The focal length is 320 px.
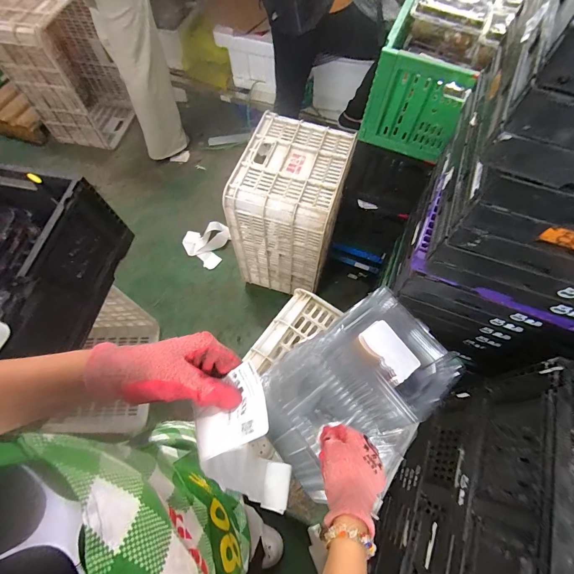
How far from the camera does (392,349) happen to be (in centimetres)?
59.5

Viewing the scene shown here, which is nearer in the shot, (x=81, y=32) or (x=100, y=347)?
(x=100, y=347)

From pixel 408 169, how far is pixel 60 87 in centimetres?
180.9

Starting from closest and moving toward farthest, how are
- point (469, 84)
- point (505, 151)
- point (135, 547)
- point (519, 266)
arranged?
point (135, 547) < point (505, 151) < point (519, 266) < point (469, 84)

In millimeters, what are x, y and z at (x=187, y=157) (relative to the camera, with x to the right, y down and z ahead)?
(-573, -747, 1864)

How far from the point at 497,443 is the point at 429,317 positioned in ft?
0.769

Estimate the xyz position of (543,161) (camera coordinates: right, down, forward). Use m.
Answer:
(0.231, -0.113, 0.291)

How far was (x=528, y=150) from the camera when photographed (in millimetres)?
288

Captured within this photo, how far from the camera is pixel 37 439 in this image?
0.631ft

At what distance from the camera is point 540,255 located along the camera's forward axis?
388 millimetres

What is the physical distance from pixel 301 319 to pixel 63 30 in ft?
7.164

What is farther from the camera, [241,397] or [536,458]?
[536,458]

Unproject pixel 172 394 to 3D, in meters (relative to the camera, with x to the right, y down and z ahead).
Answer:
(-0.091, 0.086, 0.258)

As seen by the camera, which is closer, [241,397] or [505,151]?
[241,397]

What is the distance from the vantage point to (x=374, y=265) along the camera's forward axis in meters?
1.367

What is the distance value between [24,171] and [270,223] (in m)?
0.593

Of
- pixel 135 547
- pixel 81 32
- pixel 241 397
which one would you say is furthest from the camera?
pixel 81 32

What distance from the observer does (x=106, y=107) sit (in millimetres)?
2061

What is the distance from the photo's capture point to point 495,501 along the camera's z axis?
47.9 centimetres

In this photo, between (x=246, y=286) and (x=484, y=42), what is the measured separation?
1.123m

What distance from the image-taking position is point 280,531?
1.080m

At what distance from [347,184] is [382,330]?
1.887ft

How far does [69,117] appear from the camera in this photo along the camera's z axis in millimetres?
1851
